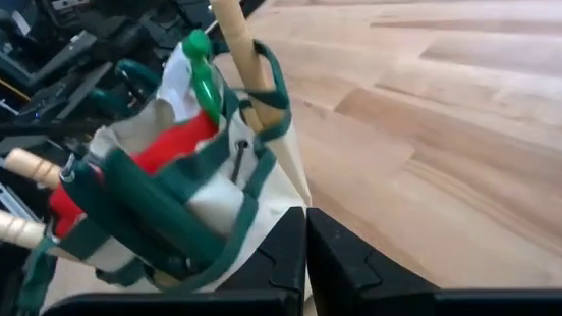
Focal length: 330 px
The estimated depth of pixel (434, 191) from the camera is 24.1 cm.
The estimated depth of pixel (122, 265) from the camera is 19.4 cm.
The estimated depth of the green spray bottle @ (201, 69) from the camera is 21.6 cm.
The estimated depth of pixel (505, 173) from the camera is 22.0 cm.
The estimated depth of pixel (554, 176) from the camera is 20.2 cm.
